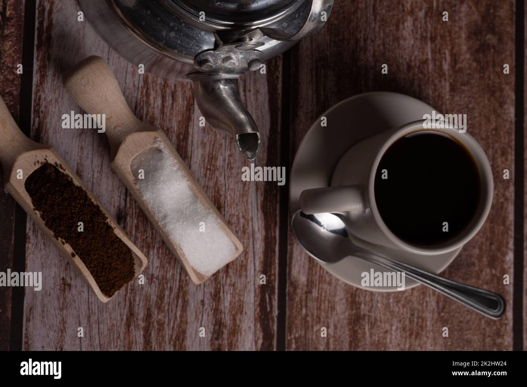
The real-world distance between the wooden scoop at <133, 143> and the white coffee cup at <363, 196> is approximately 14 cm.
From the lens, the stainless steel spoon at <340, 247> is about 42 cm away.
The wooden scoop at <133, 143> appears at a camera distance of 42 cm.
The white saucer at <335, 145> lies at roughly 42 cm from the camera.
